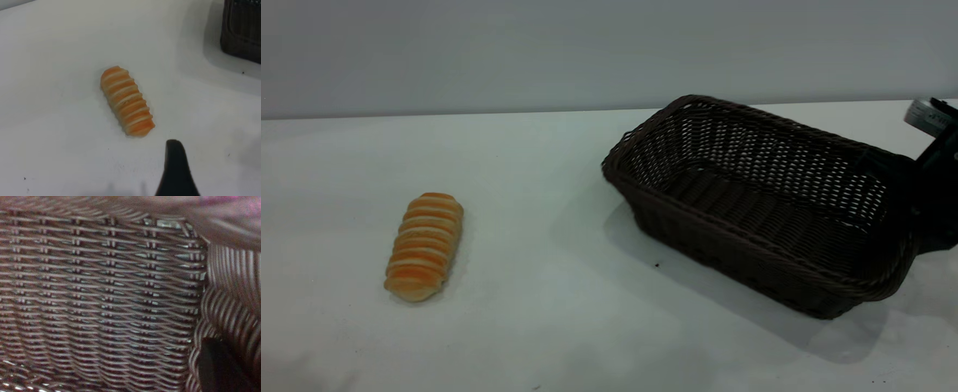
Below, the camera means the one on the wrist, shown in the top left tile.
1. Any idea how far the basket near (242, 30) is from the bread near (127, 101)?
0.309 metres.
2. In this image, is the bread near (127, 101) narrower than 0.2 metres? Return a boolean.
True
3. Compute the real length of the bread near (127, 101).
0.148 metres.
